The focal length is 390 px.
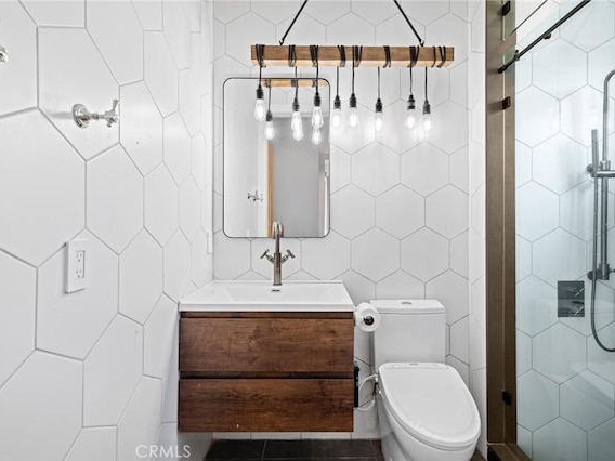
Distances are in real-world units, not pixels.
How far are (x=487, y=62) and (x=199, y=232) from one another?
153cm

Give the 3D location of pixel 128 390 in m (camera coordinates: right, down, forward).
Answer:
(-0.48, 0.43, 1.07)

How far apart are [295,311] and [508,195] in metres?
1.09

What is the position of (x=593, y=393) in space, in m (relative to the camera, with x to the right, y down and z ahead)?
(0.92, 0.53, 1.25)

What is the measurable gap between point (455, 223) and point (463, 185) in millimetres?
201

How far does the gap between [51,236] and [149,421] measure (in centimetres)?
73

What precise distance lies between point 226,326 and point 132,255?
0.48 meters

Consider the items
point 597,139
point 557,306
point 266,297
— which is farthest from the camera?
point 266,297

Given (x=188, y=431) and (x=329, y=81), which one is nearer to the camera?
(x=188, y=431)

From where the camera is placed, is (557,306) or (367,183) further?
(367,183)

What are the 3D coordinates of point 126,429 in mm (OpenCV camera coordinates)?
(-480, 526, 1054)

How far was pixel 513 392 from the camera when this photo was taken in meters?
1.72

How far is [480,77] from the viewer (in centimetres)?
186

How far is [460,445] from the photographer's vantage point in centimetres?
133

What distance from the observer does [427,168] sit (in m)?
2.01

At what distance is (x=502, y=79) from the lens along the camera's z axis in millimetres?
1776

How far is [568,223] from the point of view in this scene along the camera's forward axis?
135cm

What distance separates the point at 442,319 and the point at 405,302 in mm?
187

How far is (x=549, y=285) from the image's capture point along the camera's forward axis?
4.89ft

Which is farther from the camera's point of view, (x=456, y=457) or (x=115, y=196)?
(x=456, y=457)

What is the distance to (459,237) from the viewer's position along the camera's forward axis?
2.01 meters

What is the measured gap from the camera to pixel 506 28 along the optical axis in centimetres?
176

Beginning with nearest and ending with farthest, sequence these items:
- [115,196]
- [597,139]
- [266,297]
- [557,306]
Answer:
[115,196] < [597,139] < [557,306] < [266,297]
